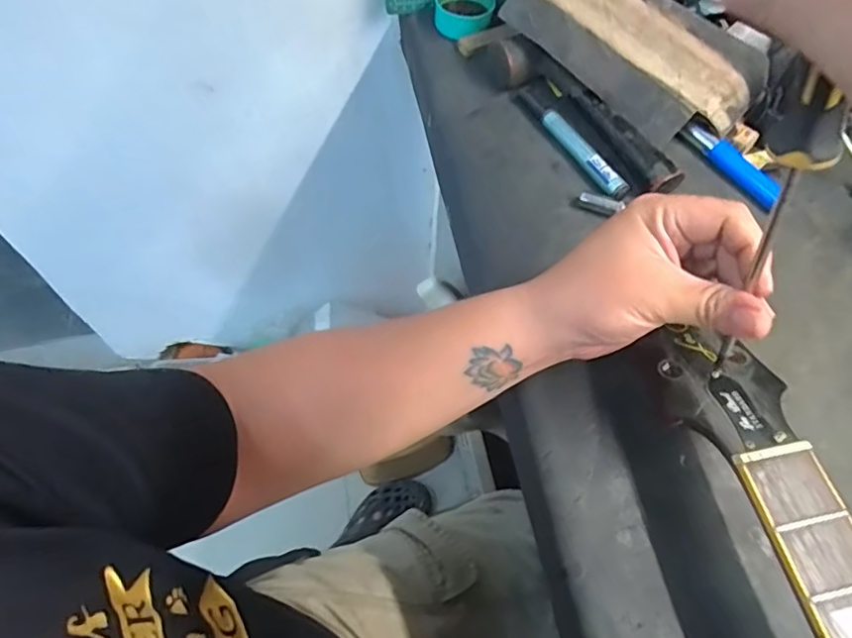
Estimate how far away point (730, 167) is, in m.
0.499
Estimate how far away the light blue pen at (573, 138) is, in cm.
50.7
